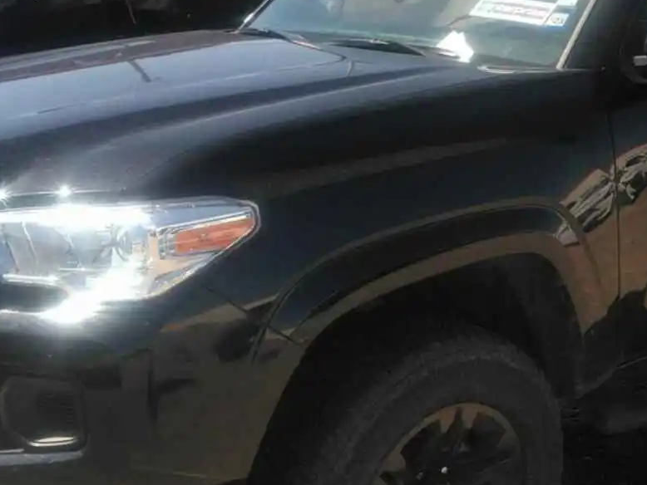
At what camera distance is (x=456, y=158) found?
8.98 feet

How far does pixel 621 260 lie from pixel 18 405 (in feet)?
5.04

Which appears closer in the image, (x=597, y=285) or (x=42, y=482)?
(x=42, y=482)

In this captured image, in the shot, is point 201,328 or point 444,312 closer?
point 201,328

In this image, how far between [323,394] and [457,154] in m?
0.64

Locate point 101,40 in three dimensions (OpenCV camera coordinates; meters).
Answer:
(-1.08, -1.00, 5.87)

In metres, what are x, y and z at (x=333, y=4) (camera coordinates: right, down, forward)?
(0.03, -0.80, 3.90)

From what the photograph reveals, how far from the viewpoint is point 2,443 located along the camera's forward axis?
2.49 m

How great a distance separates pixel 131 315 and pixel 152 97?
0.73 m

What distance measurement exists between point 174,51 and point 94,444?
5.09 feet

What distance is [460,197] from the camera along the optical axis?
2.70 m

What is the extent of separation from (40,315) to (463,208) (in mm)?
945

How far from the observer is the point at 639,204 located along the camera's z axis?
10.0 ft

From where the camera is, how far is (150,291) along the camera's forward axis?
93.7 inches

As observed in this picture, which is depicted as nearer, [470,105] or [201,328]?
[201,328]

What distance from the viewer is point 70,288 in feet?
7.96

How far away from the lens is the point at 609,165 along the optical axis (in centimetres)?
298

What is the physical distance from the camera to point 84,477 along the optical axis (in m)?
2.42

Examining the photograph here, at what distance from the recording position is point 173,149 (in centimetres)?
251

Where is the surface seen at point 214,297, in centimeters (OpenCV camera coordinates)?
(-21, 11, 239)

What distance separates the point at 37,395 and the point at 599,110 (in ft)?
5.03
